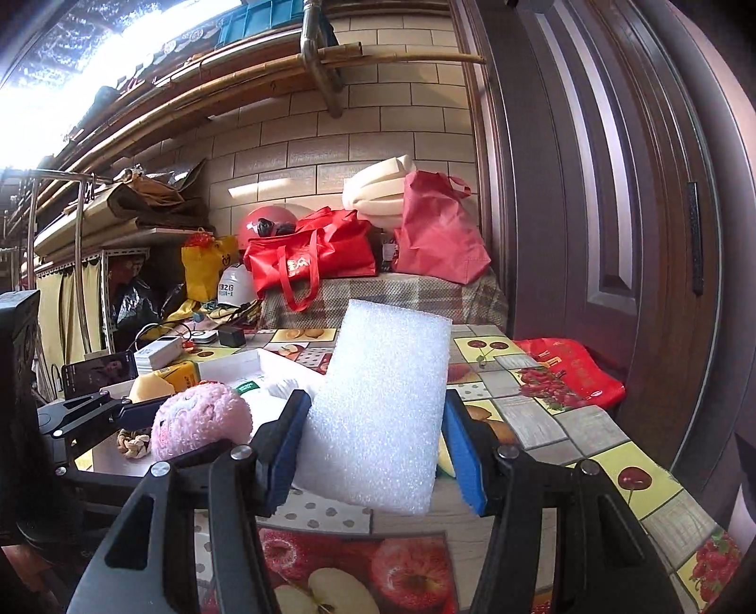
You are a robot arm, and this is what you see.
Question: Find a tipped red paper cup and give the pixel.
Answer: No tipped red paper cup in this image

